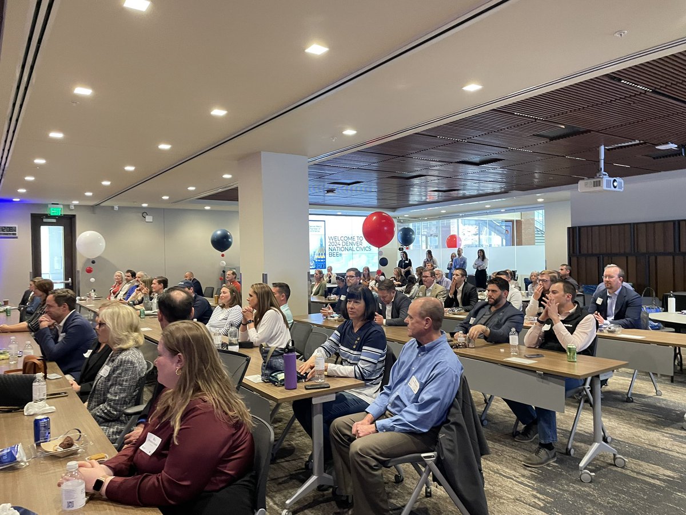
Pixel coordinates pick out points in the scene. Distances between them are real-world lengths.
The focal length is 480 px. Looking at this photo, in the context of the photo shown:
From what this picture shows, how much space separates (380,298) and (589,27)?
14.1 feet

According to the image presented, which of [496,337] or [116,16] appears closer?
[116,16]

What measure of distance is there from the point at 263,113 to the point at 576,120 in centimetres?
394

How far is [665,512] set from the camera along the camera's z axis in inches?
118

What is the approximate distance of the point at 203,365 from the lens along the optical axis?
6.45 ft

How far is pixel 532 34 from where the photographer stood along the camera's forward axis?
349 centimetres

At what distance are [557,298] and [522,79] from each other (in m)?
2.01

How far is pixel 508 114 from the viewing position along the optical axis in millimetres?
5789

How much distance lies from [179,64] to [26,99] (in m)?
1.96

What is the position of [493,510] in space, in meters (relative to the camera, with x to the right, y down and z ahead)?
(0.95, 1.60, 3.06)

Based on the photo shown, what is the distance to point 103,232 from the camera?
1442cm

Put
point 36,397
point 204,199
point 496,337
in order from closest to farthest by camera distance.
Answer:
point 36,397 < point 496,337 < point 204,199

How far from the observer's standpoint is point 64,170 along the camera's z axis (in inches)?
340

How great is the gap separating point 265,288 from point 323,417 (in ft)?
5.26

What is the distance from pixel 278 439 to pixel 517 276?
13505 millimetres

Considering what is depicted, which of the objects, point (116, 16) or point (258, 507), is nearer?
point (258, 507)

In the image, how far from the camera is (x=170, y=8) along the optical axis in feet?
9.98

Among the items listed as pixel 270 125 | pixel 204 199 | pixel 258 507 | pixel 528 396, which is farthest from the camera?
pixel 204 199

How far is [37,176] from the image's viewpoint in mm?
9211

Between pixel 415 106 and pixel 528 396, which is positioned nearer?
pixel 528 396

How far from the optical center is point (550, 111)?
575 cm

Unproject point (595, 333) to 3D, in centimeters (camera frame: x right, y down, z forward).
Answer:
(212, 64, 407)

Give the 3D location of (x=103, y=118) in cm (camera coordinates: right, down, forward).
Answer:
(-272, -158, 551)
